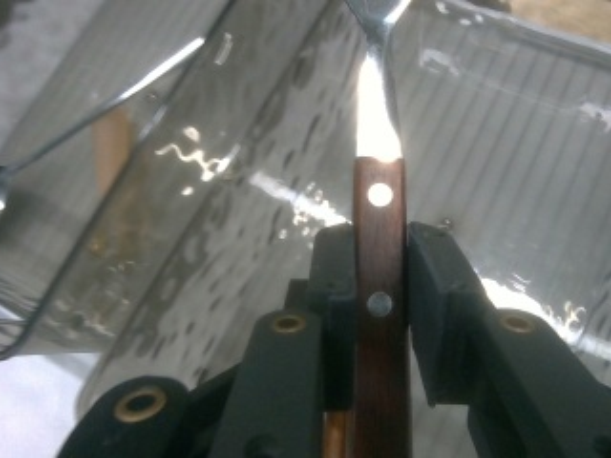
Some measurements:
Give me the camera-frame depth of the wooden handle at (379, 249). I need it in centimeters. Maybe 8.6 cm.
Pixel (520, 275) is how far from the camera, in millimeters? Approximately 189 mm.
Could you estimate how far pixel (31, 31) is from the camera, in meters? Looks like 0.256 m.
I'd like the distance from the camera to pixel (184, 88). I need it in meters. Its depth is about 0.164 m.
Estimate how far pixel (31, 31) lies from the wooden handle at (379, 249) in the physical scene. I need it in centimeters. Looks like 27.1 cm.
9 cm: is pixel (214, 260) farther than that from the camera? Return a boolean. True
